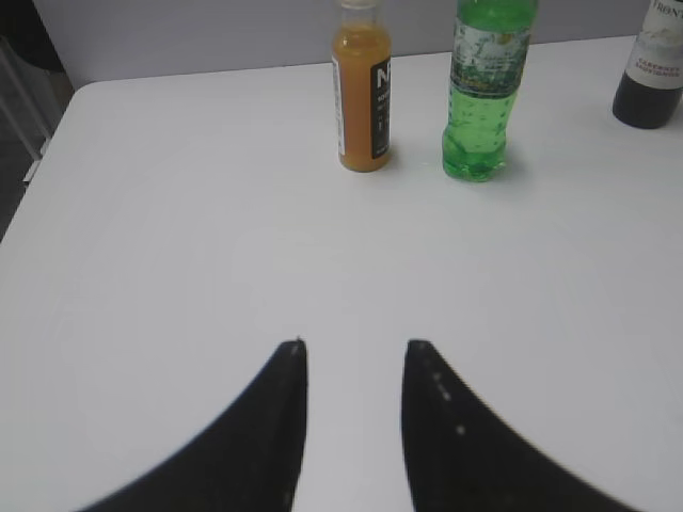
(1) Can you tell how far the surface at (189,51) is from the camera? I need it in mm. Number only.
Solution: 615
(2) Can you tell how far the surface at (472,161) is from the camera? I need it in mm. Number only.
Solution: 469
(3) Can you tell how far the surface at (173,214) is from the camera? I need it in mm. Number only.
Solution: 461
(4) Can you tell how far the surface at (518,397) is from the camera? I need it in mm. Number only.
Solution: 342
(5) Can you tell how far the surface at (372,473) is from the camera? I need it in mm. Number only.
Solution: 311
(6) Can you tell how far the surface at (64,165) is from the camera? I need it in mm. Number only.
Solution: 510
